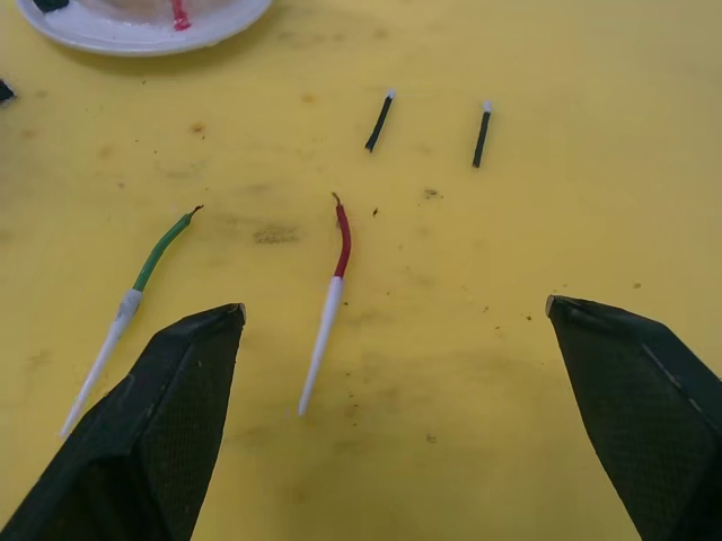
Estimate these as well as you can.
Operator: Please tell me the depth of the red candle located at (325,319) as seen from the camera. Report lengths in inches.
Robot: The camera is 5.5 in from the red candle located at (325,319).
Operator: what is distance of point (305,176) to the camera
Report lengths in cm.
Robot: Roughly 17.3 cm from the viewpoint.
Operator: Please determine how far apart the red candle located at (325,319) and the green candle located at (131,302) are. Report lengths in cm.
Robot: It comes to 6.1 cm.
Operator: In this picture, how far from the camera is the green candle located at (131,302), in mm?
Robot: Estimated at 136 mm.
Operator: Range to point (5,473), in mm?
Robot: Its depth is about 114 mm.
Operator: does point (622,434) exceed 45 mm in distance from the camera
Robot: yep
